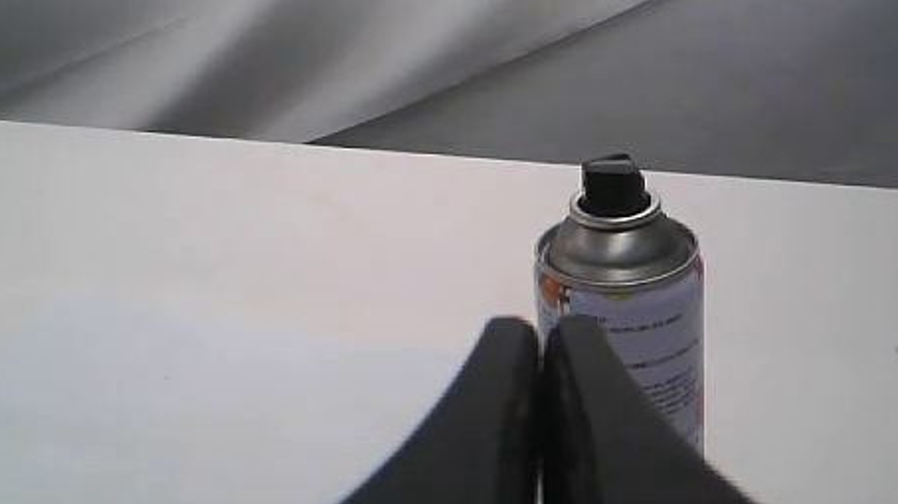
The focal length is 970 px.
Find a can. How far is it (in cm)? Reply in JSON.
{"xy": [618, 263], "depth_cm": 32.4}
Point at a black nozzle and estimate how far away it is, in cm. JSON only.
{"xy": [614, 186], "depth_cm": 33.5}
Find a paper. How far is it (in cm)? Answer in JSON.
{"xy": [129, 453], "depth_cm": 46.0}
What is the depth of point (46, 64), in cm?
113.1
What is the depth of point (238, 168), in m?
0.780
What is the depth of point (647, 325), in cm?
32.4
